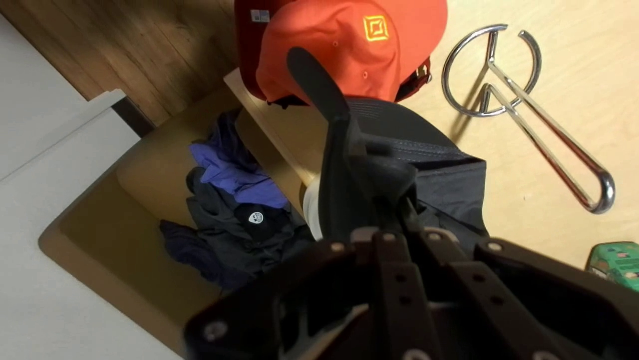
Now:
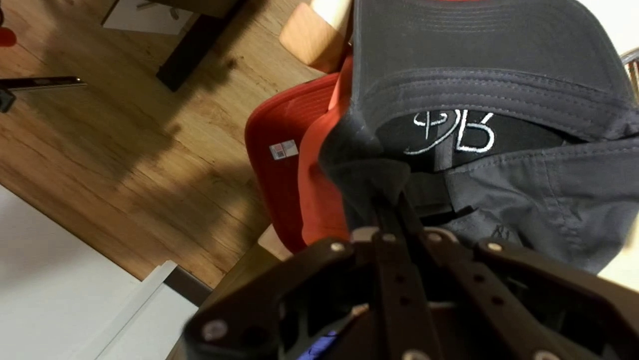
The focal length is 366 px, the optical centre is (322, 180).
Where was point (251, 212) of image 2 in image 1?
[208, 67]
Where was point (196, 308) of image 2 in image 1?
[139, 137]
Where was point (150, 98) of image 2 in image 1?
out of view
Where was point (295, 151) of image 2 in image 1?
[267, 19]
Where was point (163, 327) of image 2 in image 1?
[107, 144]
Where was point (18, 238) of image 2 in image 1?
out of view
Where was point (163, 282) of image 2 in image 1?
[111, 107]
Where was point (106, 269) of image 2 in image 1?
[53, 79]
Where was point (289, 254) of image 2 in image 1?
[244, 93]
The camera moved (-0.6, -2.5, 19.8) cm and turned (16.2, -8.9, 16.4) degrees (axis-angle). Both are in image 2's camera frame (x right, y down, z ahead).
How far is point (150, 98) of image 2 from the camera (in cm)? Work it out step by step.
Match in image 1: out of view, so can't triangulate
Estimated depth ≈ 117.6 cm
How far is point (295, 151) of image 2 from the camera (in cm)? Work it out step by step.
Match in image 1: (267, 19)
Lens distortion: small
With the camera's turn undone = (267, 19) rotated by (-16.2, 8.9, -16.4) degrees = (300, 144)
Shift in y = 144 − 151 = -7 px, too small to triangulate
Estimated depth ≈ 35.1 cm
